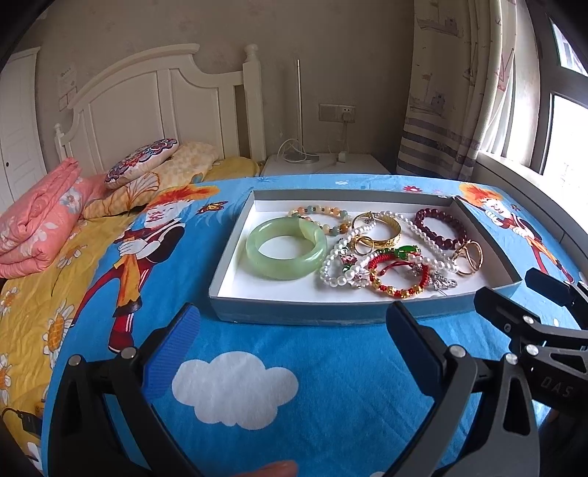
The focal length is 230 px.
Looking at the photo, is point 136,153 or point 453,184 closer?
point 453,184

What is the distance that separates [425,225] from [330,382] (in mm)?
230

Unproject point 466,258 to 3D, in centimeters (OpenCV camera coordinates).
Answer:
(20.2, 1.9, 20.6)

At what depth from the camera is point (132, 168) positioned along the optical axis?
66.3 centimetres

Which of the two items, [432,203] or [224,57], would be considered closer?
[432,203]

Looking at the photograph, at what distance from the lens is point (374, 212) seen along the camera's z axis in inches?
10.58

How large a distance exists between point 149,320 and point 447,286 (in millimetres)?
277

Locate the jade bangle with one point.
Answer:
[286, 247]

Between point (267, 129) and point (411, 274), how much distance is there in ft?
3.235

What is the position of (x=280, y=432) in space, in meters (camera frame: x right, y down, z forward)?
(-0.008, 0.116, 0.101)

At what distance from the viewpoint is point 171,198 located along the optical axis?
0.355 m

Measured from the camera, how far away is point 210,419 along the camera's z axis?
4.11 inches

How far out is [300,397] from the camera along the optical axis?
120 millimetres

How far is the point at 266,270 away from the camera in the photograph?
19.5 centimetres

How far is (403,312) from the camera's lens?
93 millimetres

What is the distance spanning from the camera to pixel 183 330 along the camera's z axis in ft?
0.294

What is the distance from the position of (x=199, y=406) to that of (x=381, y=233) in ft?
0.808

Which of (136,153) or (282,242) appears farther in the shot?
(136,153)
